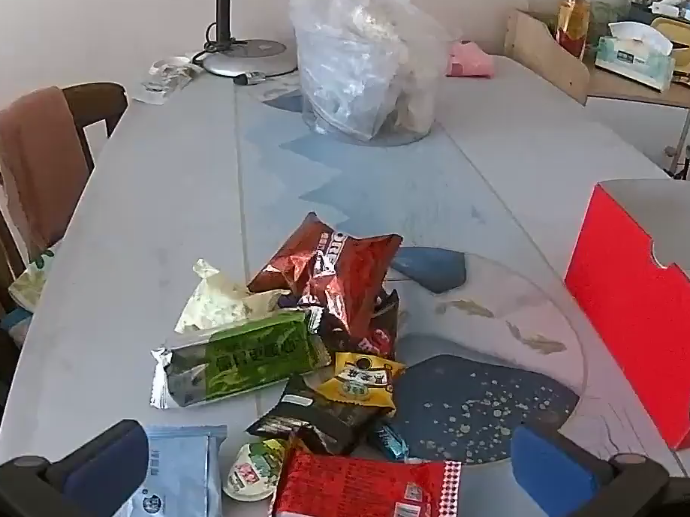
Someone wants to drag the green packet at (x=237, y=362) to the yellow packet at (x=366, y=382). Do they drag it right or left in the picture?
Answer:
Right.
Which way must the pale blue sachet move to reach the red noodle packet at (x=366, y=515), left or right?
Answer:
Right.
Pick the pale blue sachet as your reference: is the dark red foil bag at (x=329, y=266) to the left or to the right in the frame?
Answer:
Right.
